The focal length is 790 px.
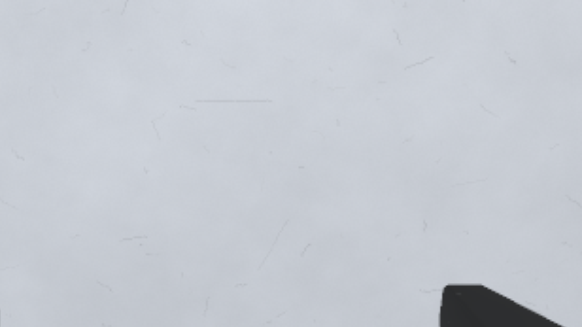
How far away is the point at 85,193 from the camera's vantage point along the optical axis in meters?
0.326

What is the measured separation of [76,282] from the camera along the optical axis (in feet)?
1.123

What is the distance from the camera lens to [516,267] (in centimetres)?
36.5

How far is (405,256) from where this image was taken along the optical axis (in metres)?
0.357

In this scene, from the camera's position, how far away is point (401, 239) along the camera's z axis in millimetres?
353

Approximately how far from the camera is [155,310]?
352mm

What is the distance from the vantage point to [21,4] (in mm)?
292

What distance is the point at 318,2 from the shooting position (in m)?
0.308
